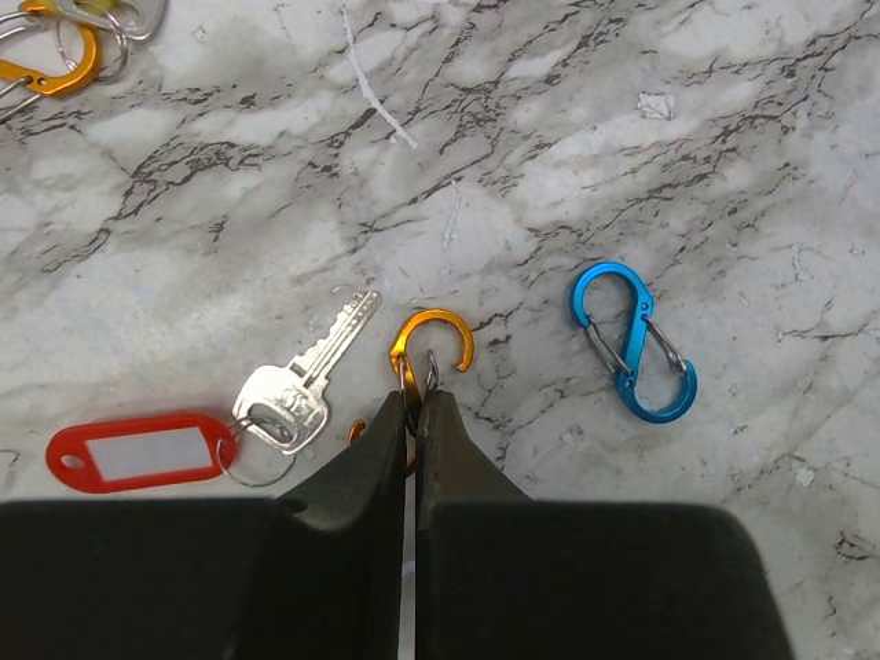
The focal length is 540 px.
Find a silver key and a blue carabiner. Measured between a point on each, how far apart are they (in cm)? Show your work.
Silver key: at (289, 391), depth ≈ 15.2 cm
Blue carabiner: at (624, 367), depth ≈ 15.4 cm
Offset in the image plane ≈ 9.6 cm
Depth offset = 15.4 − 15.2 = 0.2 cm
Total distance = √(offset in the image plane² + depth offset²) = √(9.6² + 0.2²) = 9.6 cm
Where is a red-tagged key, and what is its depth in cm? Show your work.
Position in the image: (124, 454)
Edges: (48, 464), (235, 441)
Span in the image = √((235 − 48)² + (464 − 441)²) = 188 px
True span ≈ 4.9 cm
Depth = focal length × true span / span in the image = 540 × 4.9 / 188 = 14.1 cm
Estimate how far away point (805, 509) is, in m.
0.17
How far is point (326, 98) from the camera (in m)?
0.15
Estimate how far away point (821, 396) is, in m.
0.17
